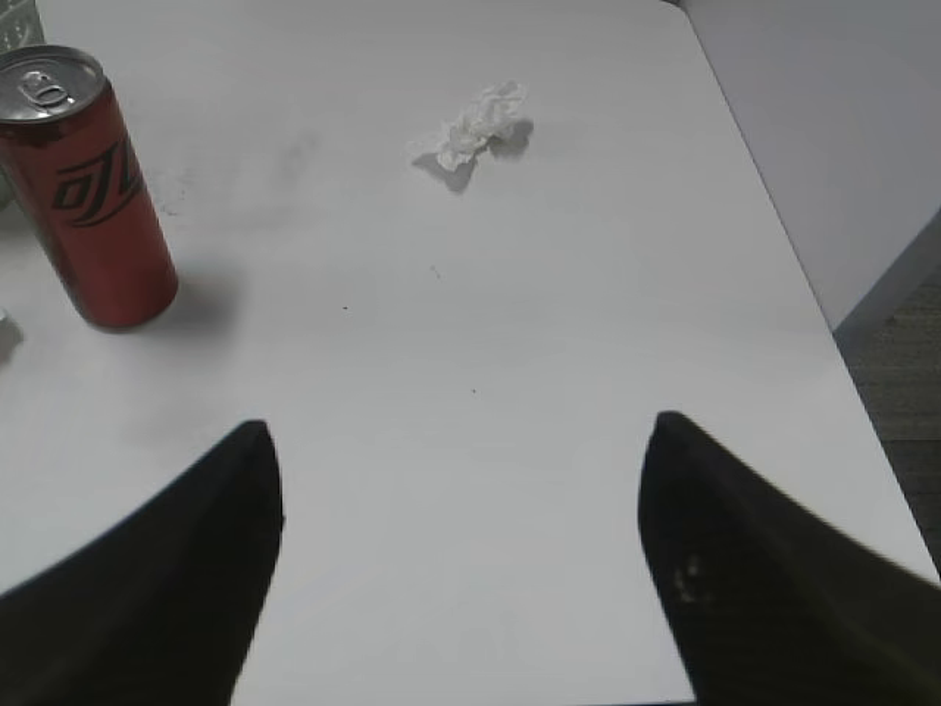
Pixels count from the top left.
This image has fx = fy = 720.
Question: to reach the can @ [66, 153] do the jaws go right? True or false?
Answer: false

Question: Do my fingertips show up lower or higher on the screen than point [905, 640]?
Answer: In the image, the fingertips appear higher than point [905, 640].

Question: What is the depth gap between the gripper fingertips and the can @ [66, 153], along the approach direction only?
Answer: 0.205 meters in the pointing direction.

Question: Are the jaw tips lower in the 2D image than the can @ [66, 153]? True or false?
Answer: True.

